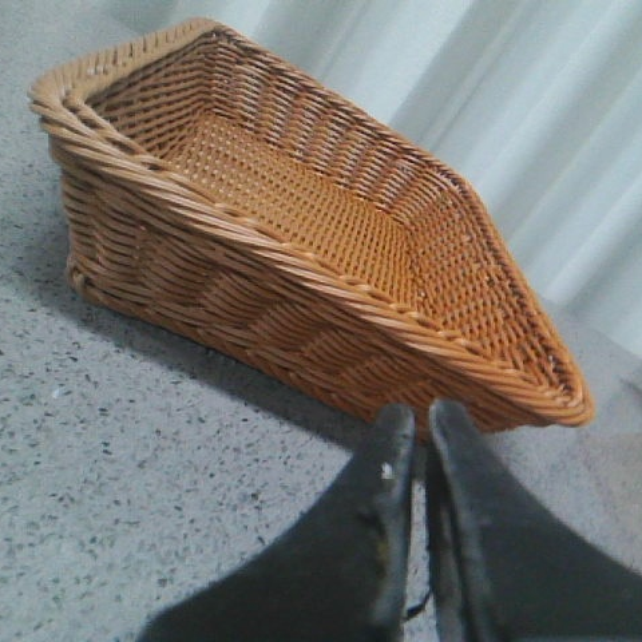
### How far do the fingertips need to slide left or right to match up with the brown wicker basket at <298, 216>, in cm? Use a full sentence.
The left/right gap between the gripper fingers and the brown wicker basket at <298, 216> measures 7.0 centimetres to the left.

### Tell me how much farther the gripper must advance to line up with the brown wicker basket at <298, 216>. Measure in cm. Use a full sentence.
The remaining forward travel before the fingers are even with the brown wicker basket at <298, 216> is 30.1 centimetres.

